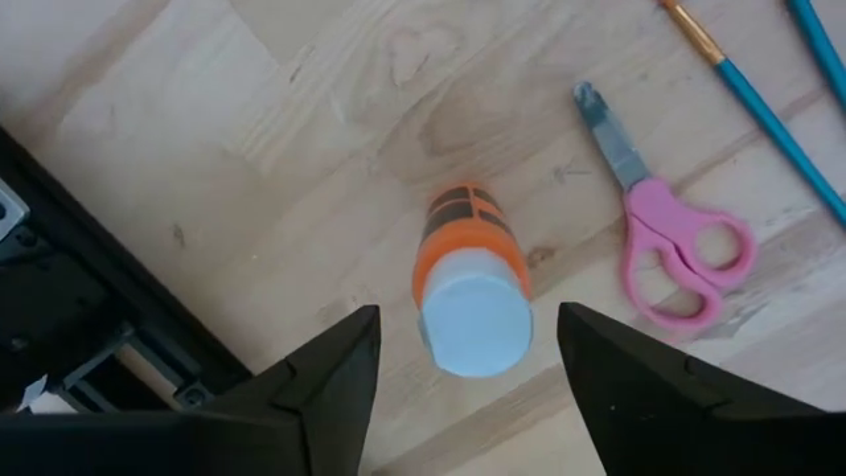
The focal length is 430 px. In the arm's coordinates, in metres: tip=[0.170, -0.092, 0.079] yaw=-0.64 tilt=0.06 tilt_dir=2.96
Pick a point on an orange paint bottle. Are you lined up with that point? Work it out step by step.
Orange paint bottle: pixel (471, 286)
Going straight down, the gripper lands at: (466, 316)
Gap right in the picture ≈ 0.001 m
Gap up in the picture ≈ 0.011 m
Picture right, in the arm's axes = (cos(yaw), sin(yaw)) = (cos(-0.64), sin(-0.64)) = (0.802, -0.597)
Picture up, in the arm's axes = (-sin(yaw), cos(yaw)) = (0.597, 0.802)
Move = gap right × picture right + gap up × picture up = 0.001 × (0.802, -0.597) + 0.011 × (0.597, 0.802) = (0.007, 0.008) m
Target = tip + move = (0.170, -0.092) + (0.007, 0.008) = (0.177, -0.084) m
Length of the move = √(0.007² + 0.008²) = 0.011 m
Lined up (within 0.02 m)? 0.011 < 0.02, so yes
